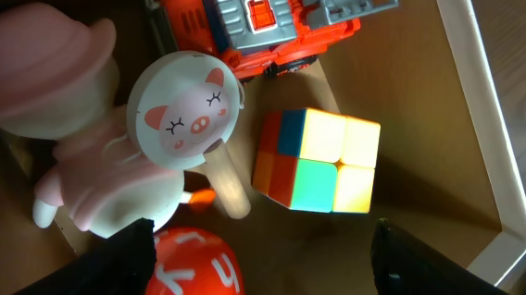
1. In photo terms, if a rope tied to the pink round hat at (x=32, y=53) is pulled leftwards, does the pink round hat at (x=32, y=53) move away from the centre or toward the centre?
away from the centre
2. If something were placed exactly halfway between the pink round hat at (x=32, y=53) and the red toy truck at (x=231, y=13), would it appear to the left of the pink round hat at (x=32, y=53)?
no
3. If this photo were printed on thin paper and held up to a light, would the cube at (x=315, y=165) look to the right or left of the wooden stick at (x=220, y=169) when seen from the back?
left
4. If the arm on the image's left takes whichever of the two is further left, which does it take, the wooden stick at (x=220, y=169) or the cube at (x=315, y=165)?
the wooden stick
